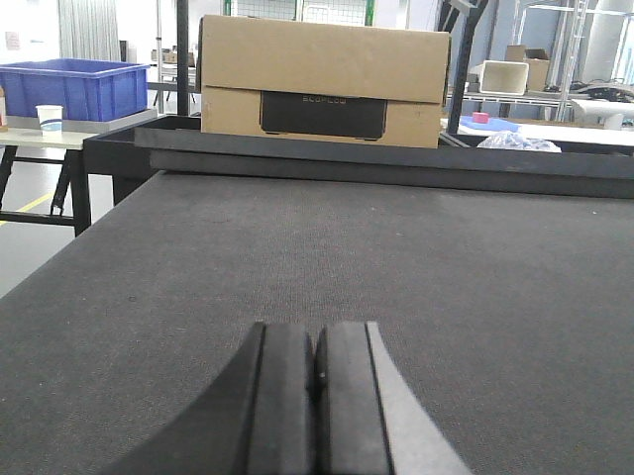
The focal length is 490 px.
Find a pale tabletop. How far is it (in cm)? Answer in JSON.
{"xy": [68, 138], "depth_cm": 131.4}
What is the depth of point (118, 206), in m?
0.731
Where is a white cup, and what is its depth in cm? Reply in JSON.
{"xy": [49, 117], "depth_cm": 132.8}
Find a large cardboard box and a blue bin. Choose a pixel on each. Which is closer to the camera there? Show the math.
Large cardboard box: at (323, 75), depth ≈ 89.6 cm
Blue bin: at (75, 87), depth ≈ 137.7 cm
Comparison: 89.6 < 137.7
Answer: large cardboard box
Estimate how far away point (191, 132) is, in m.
0.893
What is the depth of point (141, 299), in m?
0.463
